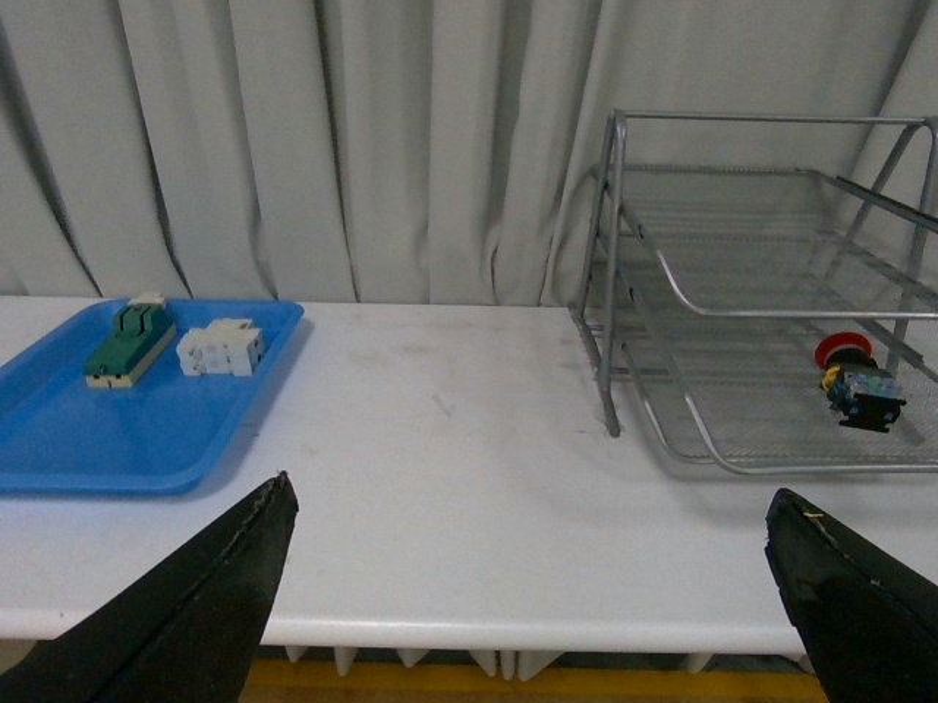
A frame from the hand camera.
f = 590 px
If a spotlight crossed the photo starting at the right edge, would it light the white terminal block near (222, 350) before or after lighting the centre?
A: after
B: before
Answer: A: after
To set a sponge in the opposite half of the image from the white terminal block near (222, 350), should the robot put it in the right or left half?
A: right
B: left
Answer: A: right
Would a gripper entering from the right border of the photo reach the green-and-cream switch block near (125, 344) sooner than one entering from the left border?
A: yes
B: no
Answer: B: no
